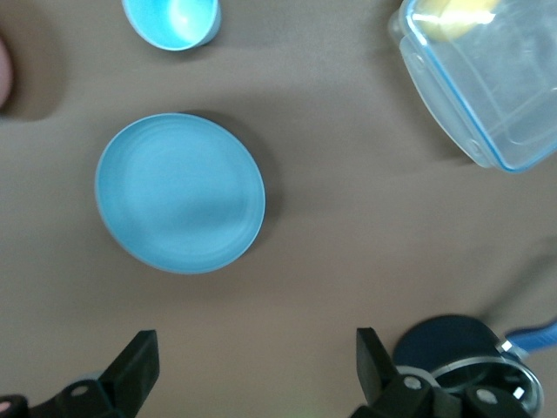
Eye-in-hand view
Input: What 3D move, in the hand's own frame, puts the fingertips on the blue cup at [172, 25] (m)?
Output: left 0.097 meters, up 0.225 meters and forward 0.203 meters
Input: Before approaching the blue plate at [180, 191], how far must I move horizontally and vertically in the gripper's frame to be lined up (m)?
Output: left 0.109 meters and up 0.054 meters
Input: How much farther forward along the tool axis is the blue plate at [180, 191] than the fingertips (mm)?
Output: 256 millimeters
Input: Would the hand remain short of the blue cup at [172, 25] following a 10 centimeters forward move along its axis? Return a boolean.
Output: true
